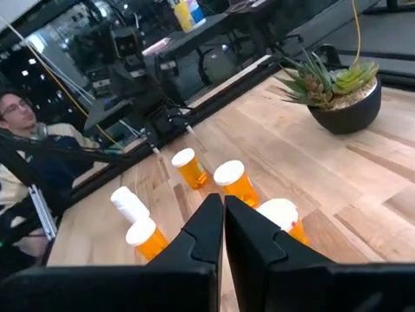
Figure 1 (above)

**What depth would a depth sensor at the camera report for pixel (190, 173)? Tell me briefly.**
The scene depth at pixel (190, 173) is 0.503 m.

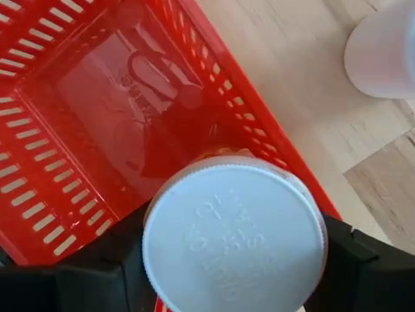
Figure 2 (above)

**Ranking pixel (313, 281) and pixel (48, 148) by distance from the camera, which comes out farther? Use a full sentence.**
Between pixel (48, 148) and pixel (313, 281), the one that lies farther from the camera is pixel (48, 148).

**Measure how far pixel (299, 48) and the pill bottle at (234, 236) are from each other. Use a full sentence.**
The vector from pixel (299, 48) to the pill bottle at (234, 236) has a length of 0.108 m.

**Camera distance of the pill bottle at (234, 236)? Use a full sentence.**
The distance between the lens and the pill bottle at (234, 236) is 0.069 m.

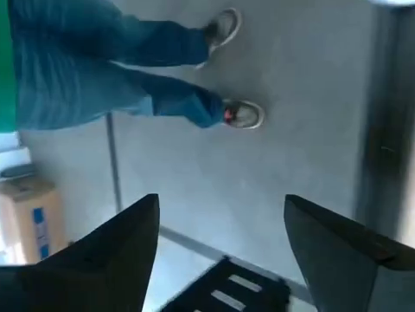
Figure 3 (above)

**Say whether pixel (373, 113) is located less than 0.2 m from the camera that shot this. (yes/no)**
Yes.

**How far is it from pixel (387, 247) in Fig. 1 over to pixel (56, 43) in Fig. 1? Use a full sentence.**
The distance from pixel (387, 247) in Fig. 1 to pixel (56, 43) in Fig. 1 is 3.462 m.

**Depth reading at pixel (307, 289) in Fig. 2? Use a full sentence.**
Looking through the camera, pixel (307, 289) in Fig. 2 is about 0.070 m away.

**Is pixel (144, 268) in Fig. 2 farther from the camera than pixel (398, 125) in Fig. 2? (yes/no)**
No.

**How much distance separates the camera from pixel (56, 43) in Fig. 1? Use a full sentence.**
Measured from the camera, pixel (56, 43) in Fig. 1 is 2.942 m away.

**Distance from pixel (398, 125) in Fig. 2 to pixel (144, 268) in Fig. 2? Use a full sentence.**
The segment joining pixel (144, 268) in Fig. 2 and pixel (398, 125) in Fig. 2 has a length of 0.140 m.

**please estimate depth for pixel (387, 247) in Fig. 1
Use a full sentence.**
The z-distance from the camera to pixel (387, 247) in Fig. 1 is 0.278 m.

